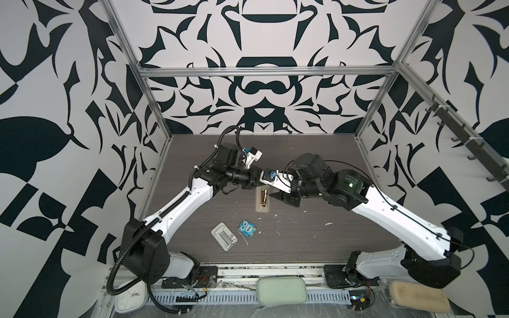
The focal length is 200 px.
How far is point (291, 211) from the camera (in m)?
0.926
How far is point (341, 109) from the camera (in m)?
1.144
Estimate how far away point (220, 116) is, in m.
1.176
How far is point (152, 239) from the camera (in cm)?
40.5
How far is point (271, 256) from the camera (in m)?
0.804
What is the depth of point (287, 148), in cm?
117.2
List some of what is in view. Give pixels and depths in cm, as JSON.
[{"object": "white phone stand", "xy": [227, 239], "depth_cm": 82.1}]
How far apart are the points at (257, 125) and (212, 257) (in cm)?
75.2
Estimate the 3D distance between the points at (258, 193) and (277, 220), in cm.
28.8
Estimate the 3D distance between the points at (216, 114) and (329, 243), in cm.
87.1
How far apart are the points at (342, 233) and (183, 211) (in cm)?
68.9
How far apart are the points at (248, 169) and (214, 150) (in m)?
0.136
